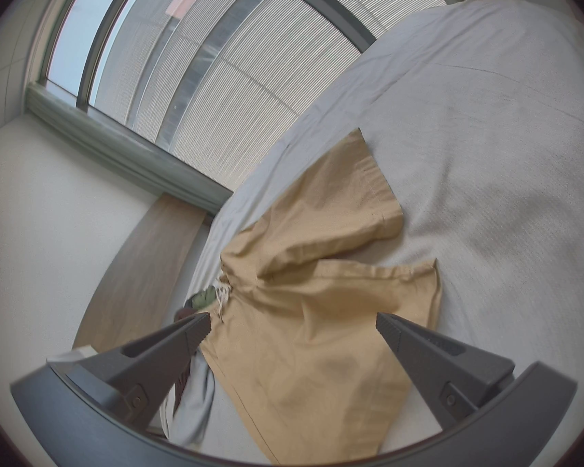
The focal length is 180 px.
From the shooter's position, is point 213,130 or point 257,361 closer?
point 257,361

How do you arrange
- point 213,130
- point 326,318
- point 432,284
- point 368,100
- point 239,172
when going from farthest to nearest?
1. point 239,172
2. point 213,130
3. point 368,100
4. point 326,318
5. point 432,284

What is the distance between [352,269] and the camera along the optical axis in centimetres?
16.0

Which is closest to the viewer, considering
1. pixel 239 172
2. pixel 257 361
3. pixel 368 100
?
pixel 257 361

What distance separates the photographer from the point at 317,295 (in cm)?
17.0

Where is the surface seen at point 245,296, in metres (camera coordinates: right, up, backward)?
(-0.085, -0.115, -0.311)

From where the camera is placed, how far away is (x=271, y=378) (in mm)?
196

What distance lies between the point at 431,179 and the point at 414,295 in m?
0.120

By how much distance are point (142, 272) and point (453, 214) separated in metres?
1.238

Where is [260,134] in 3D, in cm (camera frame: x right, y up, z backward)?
(-20.1, 63.3, -103.0)

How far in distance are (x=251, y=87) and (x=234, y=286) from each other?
108.9 cm

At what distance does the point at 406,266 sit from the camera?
0.142 meters

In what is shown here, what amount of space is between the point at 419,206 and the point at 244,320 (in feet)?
1.096

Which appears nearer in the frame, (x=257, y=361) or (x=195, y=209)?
(x=257, y=361)

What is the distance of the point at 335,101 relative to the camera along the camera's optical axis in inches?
19.48

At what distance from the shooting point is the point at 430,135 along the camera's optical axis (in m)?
0.168

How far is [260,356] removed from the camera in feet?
0.759

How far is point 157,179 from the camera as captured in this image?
1.089m

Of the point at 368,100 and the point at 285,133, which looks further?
the point at 285,133

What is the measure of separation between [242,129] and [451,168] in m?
1.162

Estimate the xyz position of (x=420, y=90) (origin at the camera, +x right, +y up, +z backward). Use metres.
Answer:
(0.223, 0.244, -0.206)

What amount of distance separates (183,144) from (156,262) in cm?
84.1

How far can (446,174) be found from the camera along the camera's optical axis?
13.8 cm
